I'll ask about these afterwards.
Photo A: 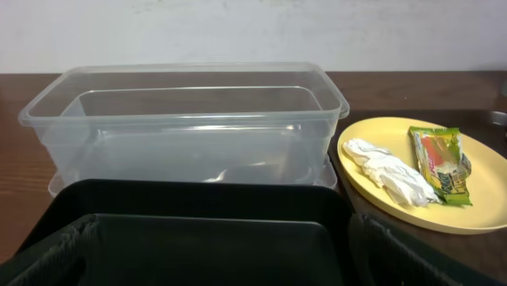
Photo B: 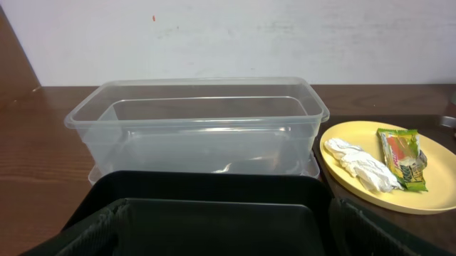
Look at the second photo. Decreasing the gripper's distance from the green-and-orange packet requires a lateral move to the right.
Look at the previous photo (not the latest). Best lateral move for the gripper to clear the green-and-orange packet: left.
